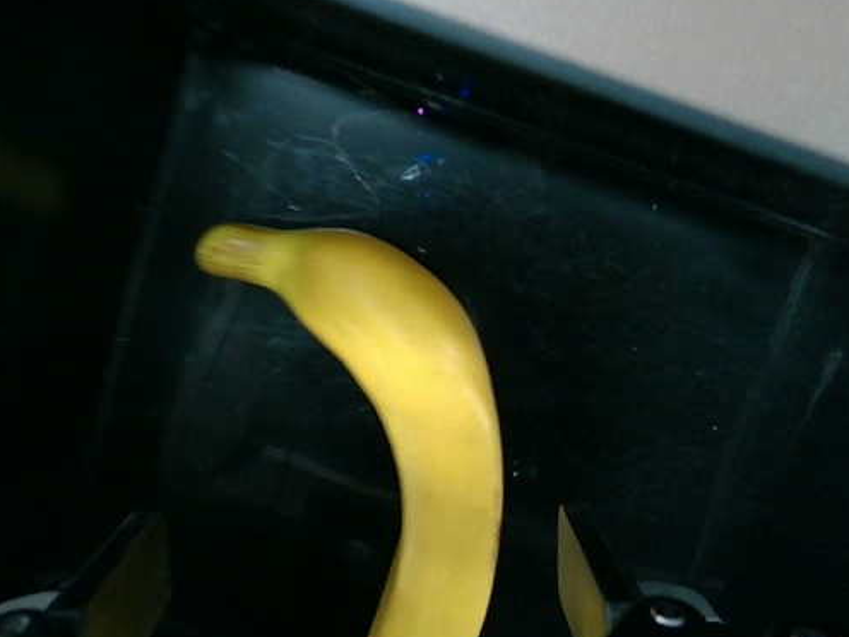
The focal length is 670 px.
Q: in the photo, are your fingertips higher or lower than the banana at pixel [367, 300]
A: lower
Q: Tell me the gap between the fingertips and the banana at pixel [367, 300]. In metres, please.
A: 0.059m
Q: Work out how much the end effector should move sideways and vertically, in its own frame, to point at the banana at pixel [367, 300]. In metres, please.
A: 0.002m left, 0.052m up
